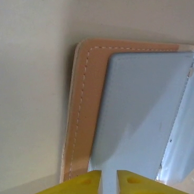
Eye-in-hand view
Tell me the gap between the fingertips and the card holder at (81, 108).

3.8 cm

